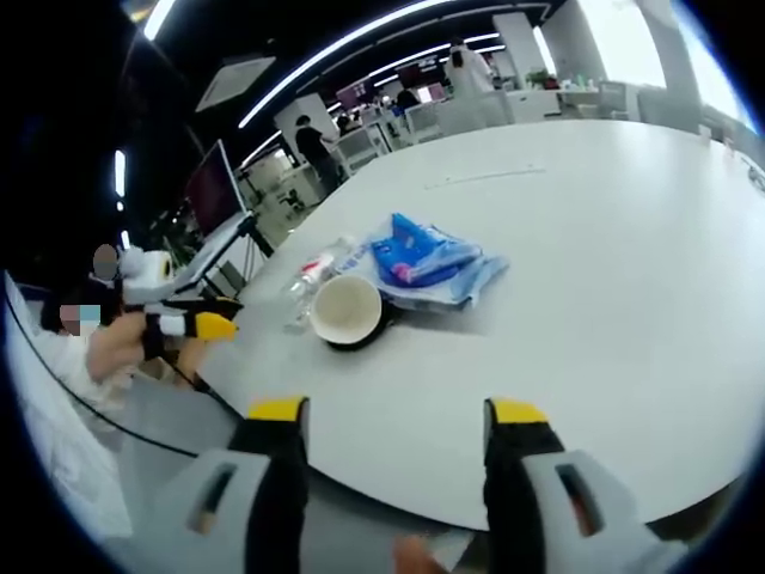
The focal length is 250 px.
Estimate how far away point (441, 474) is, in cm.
15.0
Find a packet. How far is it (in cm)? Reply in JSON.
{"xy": [432, 260], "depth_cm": 26.2}
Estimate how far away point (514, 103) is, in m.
2.01
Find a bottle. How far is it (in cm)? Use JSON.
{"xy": [313, 278], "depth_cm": 35.7}
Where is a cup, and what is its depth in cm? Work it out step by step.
Location: (346, 311)
Endpoints: (321, 339), (374, 286)
Apparent size = √((374 − 321)² + (339 − 286)²) = 75 px
Actual size ≈ 7.9 cm
Depth = focal length × actual size ÷ apparent size = 250 × 7.9 ÷ 75 = 26.3 cm
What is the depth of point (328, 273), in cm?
36.4
